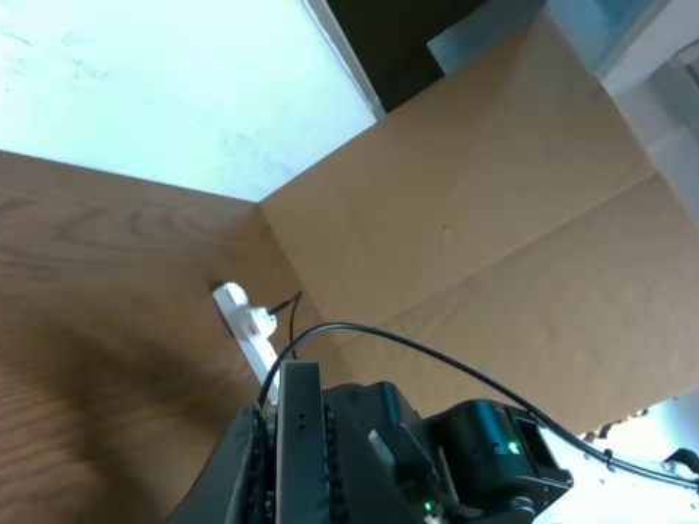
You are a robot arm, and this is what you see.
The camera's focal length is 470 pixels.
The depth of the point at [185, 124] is 65.4 centimetres.
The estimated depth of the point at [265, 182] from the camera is 107.5 centimetres.
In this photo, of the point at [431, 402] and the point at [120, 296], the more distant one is the point at [431, 402].
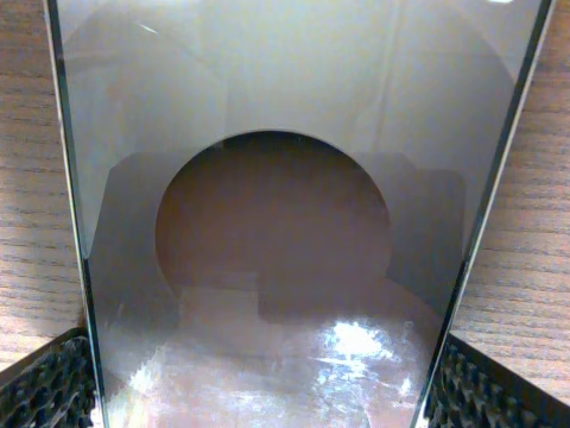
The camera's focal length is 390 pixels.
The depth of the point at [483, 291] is 9.1 centimetres.
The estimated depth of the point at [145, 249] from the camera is 8.1 centimetres.
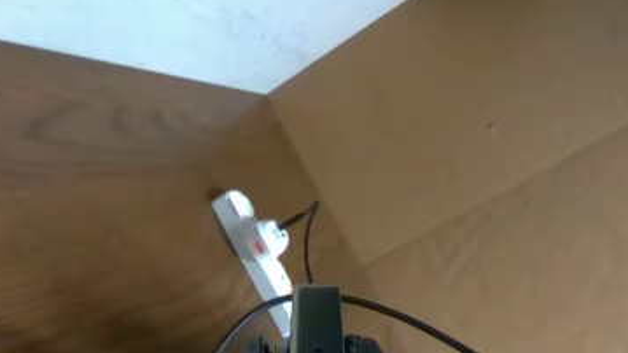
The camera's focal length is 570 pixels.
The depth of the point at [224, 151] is 90.1 centimetres.
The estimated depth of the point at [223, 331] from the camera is 64.5 centimetres.
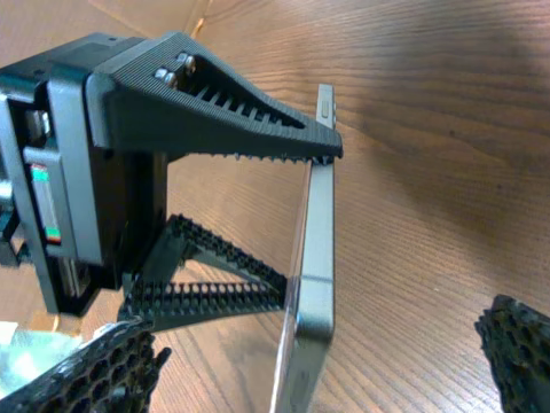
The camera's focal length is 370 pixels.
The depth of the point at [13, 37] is 60.8 centimetres.
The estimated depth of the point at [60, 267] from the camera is 14.3 centimetres.
